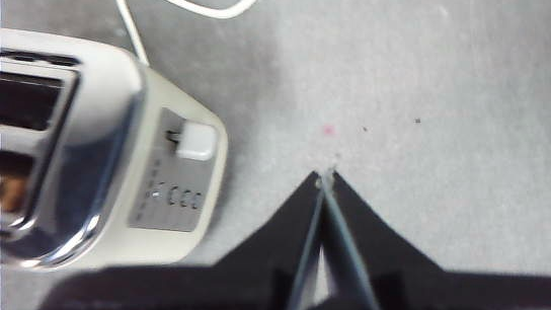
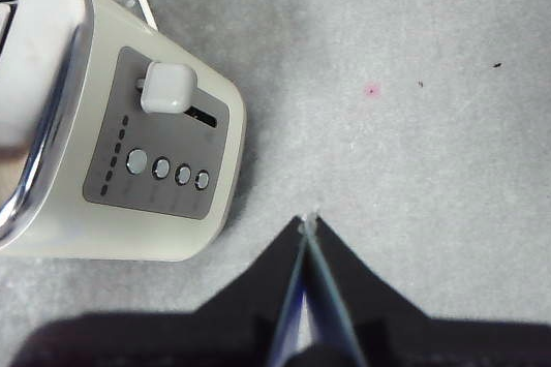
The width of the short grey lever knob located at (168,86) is 28 millimetres.
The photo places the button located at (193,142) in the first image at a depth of 315 millimetres.
